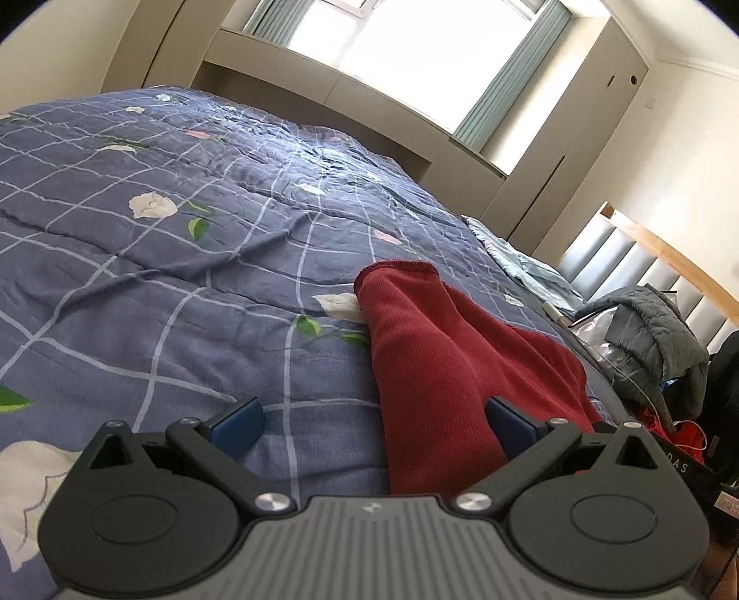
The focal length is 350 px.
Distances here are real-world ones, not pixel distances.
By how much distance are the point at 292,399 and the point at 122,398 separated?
8.2 centimetres

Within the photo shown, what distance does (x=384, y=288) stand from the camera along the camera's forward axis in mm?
214

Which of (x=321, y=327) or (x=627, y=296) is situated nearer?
(x=321, y=327)

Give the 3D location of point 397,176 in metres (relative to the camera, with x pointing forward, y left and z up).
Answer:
(1.041, -0.073, 0.468)

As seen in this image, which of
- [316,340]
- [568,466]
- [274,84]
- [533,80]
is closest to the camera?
[568,466]

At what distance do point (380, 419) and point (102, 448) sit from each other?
12.9 cm

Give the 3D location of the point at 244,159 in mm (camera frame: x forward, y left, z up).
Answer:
(457, 200, 248)

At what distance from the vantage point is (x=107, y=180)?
0.705 ft

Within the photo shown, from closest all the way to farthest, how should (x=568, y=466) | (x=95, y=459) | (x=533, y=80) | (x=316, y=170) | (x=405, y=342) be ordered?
(x=95, y=459)
(x=568, y=466)
(x=405, y=342)
(x=316, y=170)
(x=533, y=80)

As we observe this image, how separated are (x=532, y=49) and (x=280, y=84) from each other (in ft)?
5.988

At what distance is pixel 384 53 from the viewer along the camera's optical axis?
1.785 m

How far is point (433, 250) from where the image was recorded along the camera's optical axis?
51.9 cm

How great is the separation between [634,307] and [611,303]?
0.286 feet

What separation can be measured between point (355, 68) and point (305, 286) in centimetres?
226.8

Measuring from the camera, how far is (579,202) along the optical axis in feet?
6.441

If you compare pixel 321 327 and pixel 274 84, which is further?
pixel 274 84

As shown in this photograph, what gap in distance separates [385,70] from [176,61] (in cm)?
134.6

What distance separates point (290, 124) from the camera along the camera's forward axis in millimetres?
1033

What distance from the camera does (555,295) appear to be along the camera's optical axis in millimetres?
1102

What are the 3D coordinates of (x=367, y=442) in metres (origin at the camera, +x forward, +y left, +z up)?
(0.153, 0.004, -0.056)

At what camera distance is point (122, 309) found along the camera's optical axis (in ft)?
0.480

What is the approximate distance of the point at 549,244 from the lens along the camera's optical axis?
2.127 m
